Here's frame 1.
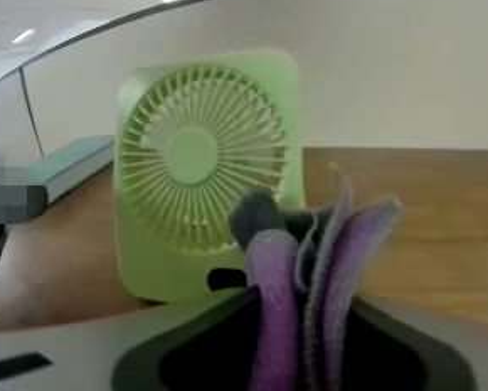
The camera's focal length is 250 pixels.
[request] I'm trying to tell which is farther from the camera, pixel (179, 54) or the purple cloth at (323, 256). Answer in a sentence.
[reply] Comparing pixel (179, 54) with the purple cloth at (323, 256), the object at greater depth is pixel (179, 54).
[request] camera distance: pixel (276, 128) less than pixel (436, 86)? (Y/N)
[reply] Y.
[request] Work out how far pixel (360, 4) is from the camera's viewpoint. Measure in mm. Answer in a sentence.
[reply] From where the picture was taken, pixel (360, 4) is about 269 mm away.
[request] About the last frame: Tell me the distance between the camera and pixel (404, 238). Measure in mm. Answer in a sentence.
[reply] Pixel (404, 238) lies at roughly 191 mm from the camera.
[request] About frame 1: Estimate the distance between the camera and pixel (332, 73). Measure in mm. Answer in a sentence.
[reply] Pixel (332, 73) has a depth from the camera of 333 mm.
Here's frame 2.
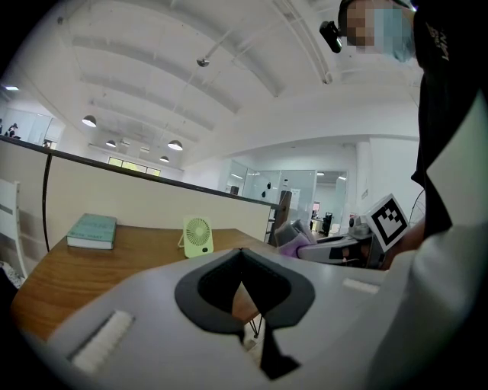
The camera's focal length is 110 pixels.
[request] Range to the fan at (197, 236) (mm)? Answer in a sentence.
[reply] Judging by eye, the fan at (197, 236) is 436 mm from the camera.
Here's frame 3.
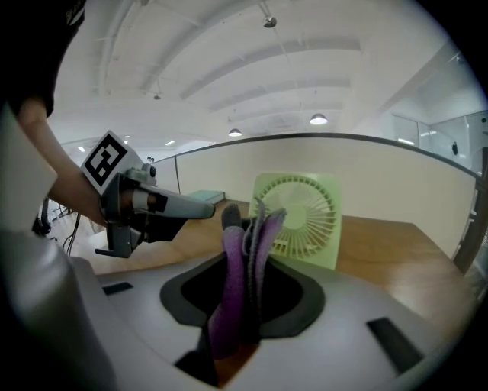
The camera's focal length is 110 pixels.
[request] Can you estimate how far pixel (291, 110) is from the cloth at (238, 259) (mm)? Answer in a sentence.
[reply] Taking depth into account, the cloth at (238, 259) and pixel (291, 110) are 5736 mm apart.
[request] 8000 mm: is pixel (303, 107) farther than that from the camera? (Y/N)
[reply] N.
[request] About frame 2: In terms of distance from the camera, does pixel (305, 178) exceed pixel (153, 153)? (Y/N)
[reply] N.
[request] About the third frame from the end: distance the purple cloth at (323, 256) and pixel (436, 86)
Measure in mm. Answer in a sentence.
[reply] The real-world distance between the purple cloth at (323, 256) and pixel (436, 86) is approximately 364 mm.
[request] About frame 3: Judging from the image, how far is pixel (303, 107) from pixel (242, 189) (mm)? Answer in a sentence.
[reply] A straight line from pixel (303, 107) to pixel (242, 189) would be 5317 mm long.
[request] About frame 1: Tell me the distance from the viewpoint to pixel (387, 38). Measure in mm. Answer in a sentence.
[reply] Pixel (387, 38) has a depth from the camera of 277 mm.
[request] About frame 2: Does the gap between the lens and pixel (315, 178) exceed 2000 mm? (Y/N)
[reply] Y.
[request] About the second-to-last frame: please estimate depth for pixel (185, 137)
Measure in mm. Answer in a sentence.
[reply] In camera coordinates, pixel (185, 137) has a depth of 4684 mm.
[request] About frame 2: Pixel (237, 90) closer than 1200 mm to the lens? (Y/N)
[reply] N.
